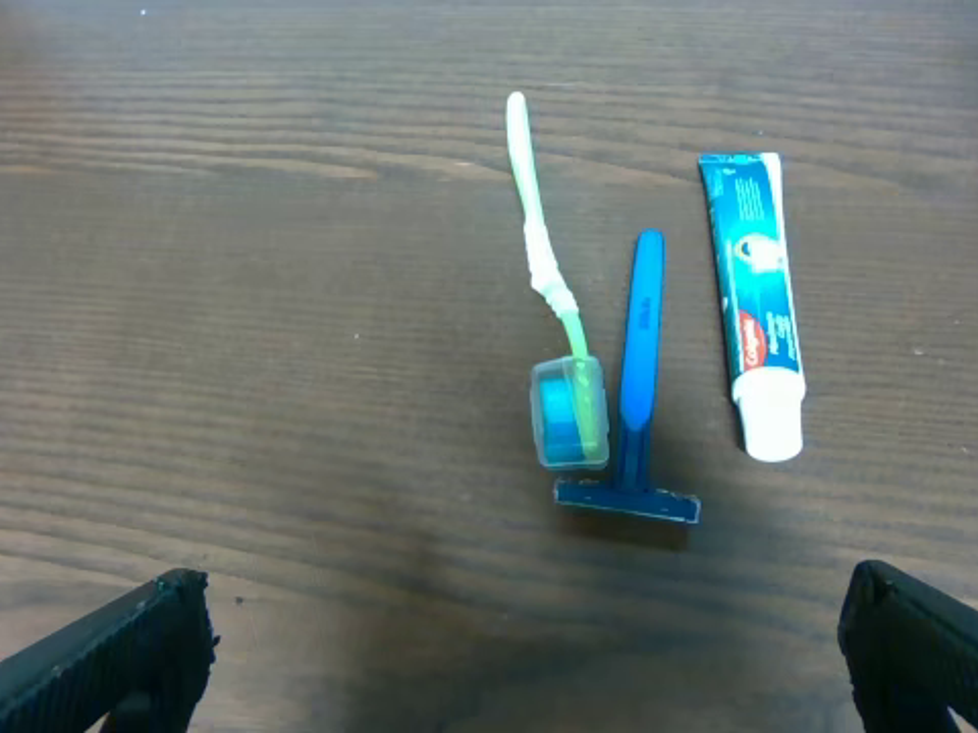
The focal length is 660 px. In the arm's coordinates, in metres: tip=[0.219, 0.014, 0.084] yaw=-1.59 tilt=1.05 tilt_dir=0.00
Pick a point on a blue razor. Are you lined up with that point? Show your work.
Blue razor: at (622, 495)
Where the gripper would land, going straight down: (520, 699)
Gap right in the picture: about 0.031 m
Gap up in the picture: about 0.053 m
Picture right, in the arm's axes = (cos(yaw), sin(yaw)) = (cos(-1.59), sin(-1.59)) = (-0.019, -1.000)
Picture up, in the arm's axes = (-sin(yaw), cos(yaw)) = (1.000, -0.019)
Move = gap right * picture right + gap up * picture up = 0.031 * (-0.019, -1.000) + 0.053 * (1.000, -0.019) = (0.052, -0.032) m
Target = tip + move = (0.219, 0.014) + (0.052, -0.032) = (0.271, -0.018) m
Length of the move = sqrt(0.052^2 + (-0.032)^2) = 0.061 m
Lined up (within 0.02 m)? 0.061 >= 0.02, so no
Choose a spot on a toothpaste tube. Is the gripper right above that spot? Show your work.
Toothpaste tube: at (740, 174)
Where the gripper would land, going straight down: (520, 699)
Gap right in the picture: about 0.087 m
Gap up in the picture: about 0.182 m
Picture right, in the arm's axes = (cos(yaw), sin(yaw)) = (cos(-1.59), sin(-1.59)) = (-0.019, -1.000)
Picture up, in the arm's axes = (-sin(yaw), cos(yaw)) = (1.000, -0.019)
Move = gap right * picture right + gap up * picture up = 0.087 * (-0.019, -1.000) + 0.182 * (1.000, -0.019) = (0.180, -0.090) m
Target = tip + move = (0.219, 0.014) + (0.180, -0.090) = (0.399, -0.076) m
Length of the move = sqrt(0.180^2 + (-0.090)^2) = 0.201 m
Lined up (within 0.02 m)? 0.201 >= 0.02, so no
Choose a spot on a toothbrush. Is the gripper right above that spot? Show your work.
Toothbrush: at (545, 275)
Where the gripper would land, going straight down: (520, 699)
Gap right in the picture: about 0.009 m
Gap up in the picture: about 0.144 m
Picture right, in the arm's axes = (cos(yaw), sin(yaw)) = (cos(-1.59), sin(-1.59)) = (-0.019, -1.000)
Picture up, in the arm's axes = (-sin(yaw), cos(yaw)) = (1.000, -0.019)
Move = gap right * picture right + gap up * picture up = 0.009 * (-0.019, -1.000) + 0.144 * (1.000, -0.019) = (0.144, -0.012) m
Target = tip + move = (0.219, 0.014) + (0.144, -0.012) = (0.363, 0.002) m
Length of the move = sqrt(0.144^2 + (-0.012)^2) = 0.144 m
Lined up (within 0.02 m)? 0.144 >= 0.02, so no
